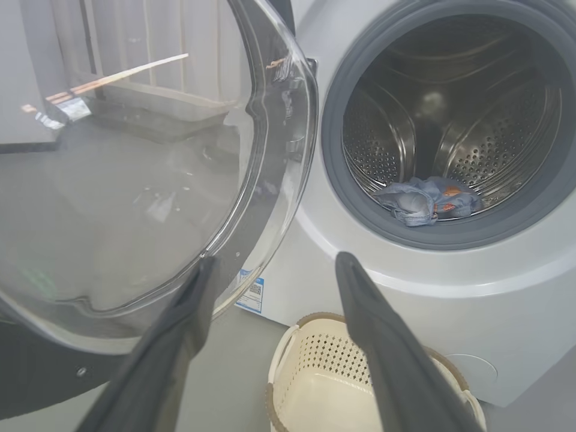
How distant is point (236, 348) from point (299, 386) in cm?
14.1

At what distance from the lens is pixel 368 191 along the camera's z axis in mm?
488

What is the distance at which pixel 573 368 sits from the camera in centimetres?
62.2

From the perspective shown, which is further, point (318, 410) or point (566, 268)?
point (318, 410)

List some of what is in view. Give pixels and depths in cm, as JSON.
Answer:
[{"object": "cream basket", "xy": [321, 378], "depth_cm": 56.6}]

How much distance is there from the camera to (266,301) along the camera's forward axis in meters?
0.610

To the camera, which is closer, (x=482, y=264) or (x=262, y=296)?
(x=482, y=264)

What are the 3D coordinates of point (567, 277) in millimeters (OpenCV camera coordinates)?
(375, 83, 386)

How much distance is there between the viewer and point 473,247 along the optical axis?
43.7cm

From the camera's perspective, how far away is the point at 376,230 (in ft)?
1.534

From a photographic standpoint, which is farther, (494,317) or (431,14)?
(494,317)

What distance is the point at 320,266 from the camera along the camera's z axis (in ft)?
1.688

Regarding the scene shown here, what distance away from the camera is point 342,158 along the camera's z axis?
17.58 inches

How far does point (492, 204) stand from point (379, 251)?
178mm

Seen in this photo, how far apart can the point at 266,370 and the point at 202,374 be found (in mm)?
118

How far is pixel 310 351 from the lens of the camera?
0.550 m

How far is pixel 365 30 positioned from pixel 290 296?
0.453 m

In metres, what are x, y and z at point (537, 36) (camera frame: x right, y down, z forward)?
(0.255, -0.184, 0.286)
